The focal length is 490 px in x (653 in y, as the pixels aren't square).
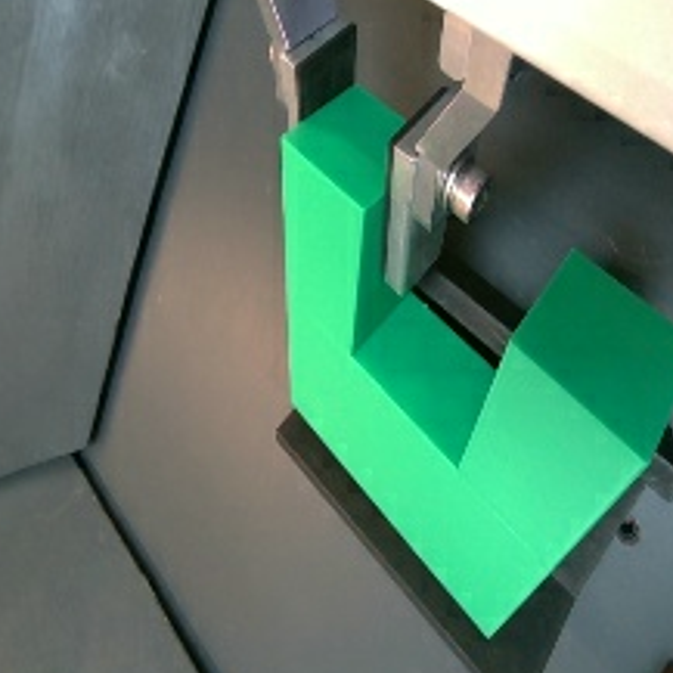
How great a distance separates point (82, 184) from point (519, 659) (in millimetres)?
288

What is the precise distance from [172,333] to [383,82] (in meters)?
0.171

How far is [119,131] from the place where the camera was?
27.8 centimetres

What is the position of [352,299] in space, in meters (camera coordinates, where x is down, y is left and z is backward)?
(-0.008, -0.004, -0.136)

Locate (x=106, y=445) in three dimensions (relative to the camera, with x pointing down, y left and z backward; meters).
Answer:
(0.057, 0.161, -0.341)

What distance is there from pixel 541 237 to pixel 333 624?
6.72 inches

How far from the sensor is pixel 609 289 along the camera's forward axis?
10.8 cm

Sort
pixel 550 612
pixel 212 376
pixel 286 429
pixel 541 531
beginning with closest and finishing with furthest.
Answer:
pixel 541 531
pixel 550 612
pixel 286 429
pixel 212 376

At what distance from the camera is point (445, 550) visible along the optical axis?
0.524ft

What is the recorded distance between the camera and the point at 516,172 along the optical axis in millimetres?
189

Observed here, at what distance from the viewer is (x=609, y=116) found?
0.171 m

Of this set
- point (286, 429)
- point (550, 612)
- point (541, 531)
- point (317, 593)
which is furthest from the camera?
point (317, 593)

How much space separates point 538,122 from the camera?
18.4cm

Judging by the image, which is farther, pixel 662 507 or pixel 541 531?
pixel 662 507

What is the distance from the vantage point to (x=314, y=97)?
0.435 ft

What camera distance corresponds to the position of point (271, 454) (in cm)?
26.2

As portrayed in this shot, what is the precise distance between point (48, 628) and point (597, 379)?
1.115 ft

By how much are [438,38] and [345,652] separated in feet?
0.723

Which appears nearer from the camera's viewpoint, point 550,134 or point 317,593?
point 550,134

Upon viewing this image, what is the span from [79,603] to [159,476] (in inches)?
3.12

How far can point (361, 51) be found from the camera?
22.2cm

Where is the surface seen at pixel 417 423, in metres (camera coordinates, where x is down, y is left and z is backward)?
(0.019, -0.023, -0.140)

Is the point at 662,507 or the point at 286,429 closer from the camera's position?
the point at 662,507
